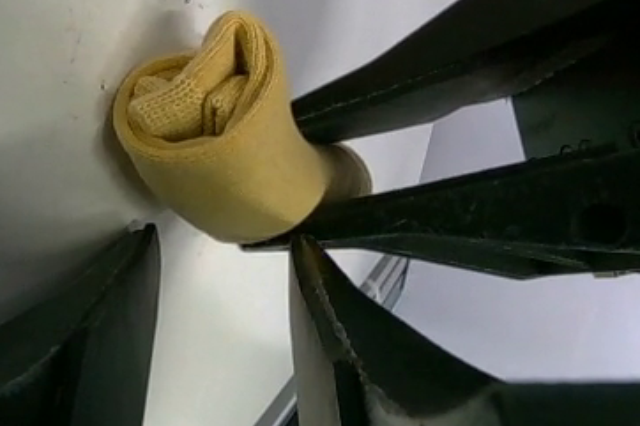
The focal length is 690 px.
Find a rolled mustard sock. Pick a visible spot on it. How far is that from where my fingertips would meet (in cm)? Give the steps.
Where the fingertips would meet: at (221, 245), depth ~ 14.9 cm
Rolled mustard sock: at (216, 151), depth ~ 11.6 cm
Ahead = object depth - fingertip depth = 11.6 - 14.9 = -3.3 cm
Right of the fingertips ~ 0.1 cm
Down from the fingertips ~ -2.0 cm
Distance = sqrt(ahead**2 + right**2 + down**2) = sqrt((-3.3)**2 + 0.1**2 + (-2.0)**2) = 3.9 cm
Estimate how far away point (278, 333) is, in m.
0.287
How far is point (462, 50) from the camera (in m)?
0.132
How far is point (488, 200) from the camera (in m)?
0.128
